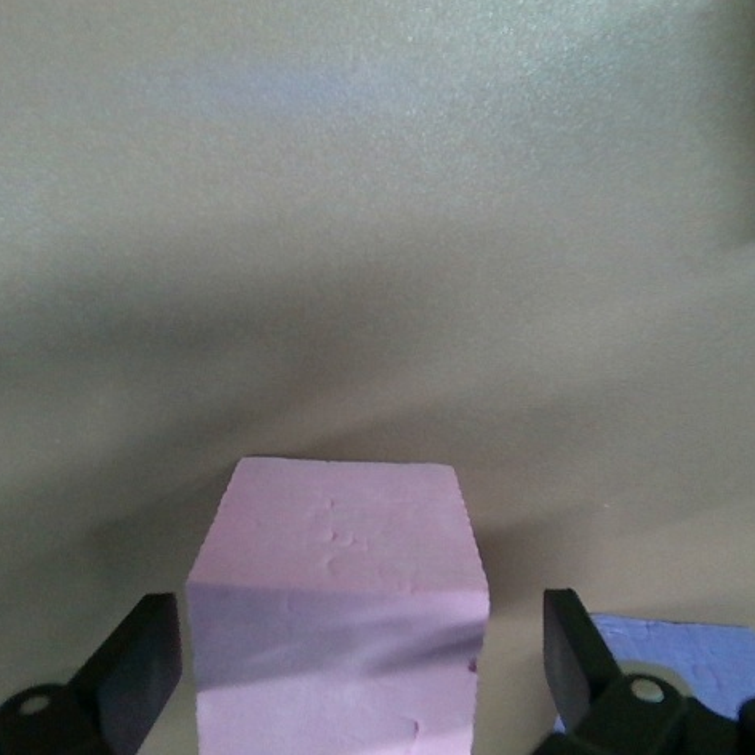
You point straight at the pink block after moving 0 cm left and 2 cm up.
